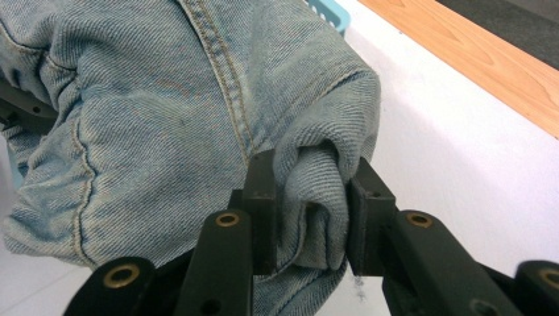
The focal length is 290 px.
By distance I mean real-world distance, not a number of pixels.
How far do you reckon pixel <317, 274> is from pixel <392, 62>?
about 30.4cm
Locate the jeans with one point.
<310, 191>
